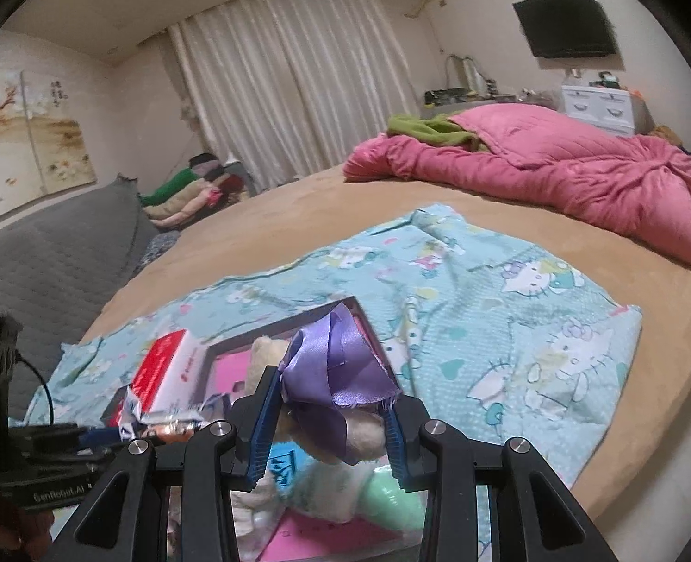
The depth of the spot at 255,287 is 568mm.
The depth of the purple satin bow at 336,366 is 93mm.
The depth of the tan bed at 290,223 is 906mm.
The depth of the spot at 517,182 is 529mm.
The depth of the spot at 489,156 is 655mm.
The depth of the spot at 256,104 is 2321mm.
